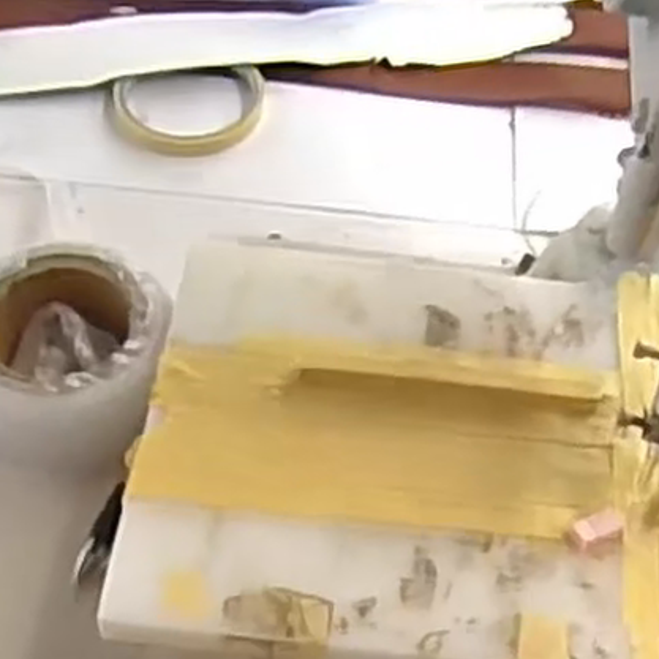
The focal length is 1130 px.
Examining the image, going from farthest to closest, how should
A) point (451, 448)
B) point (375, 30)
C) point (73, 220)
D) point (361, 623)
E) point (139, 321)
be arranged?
point (375, 30)
point (73, 220)
point (139, 321)
point (451, 448)
point (361, 623)

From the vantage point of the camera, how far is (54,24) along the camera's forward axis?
70.9 cm

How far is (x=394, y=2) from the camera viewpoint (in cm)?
73.8

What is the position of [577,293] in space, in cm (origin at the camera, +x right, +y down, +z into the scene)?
(11.6, -1.6, 53.3)

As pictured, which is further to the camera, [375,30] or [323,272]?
[375,30]

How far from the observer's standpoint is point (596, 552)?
1.459ft

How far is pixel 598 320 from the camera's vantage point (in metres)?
0.524

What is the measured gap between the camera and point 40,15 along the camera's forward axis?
71.3 cm

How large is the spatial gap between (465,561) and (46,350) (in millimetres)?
235

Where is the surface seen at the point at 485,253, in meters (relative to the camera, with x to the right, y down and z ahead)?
(0.087, -0.041, 0.633)

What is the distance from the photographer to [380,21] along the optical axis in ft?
2.382

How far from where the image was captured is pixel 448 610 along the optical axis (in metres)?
0.432

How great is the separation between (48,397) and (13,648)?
11.1 cm

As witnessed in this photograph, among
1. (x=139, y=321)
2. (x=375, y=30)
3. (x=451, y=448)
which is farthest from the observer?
(x=375, y=30)

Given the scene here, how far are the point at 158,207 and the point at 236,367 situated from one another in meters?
0.176

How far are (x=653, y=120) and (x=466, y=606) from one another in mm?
196

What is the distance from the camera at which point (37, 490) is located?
519 mm

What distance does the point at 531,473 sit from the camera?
1.548 feet

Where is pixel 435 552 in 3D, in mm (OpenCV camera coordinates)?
(43, 90, 449)

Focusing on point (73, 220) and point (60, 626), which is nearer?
point (60, 626)

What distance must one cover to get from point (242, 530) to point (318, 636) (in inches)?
2.17

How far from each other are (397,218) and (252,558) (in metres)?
0.270

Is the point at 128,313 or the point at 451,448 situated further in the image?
the point at 128,313
